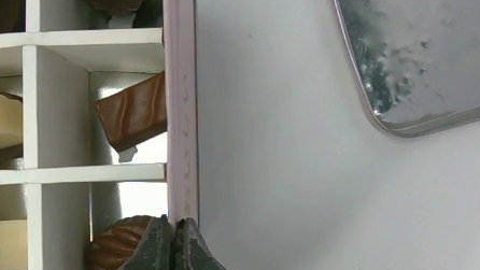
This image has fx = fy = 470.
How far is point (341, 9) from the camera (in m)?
0.24
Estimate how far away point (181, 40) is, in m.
0.16
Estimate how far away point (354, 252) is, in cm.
24.5
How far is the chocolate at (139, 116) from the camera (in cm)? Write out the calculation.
Actual size ~ 1.9 cm
Edges: (127, 88), (149, 138)
Size in the image = sqrt((149 - 127)**2 + (138 - 88)**2) = 55 px
Distance = focal length * actual size / size in the image = 470 * 1.9 / 55 = 16.2 cm
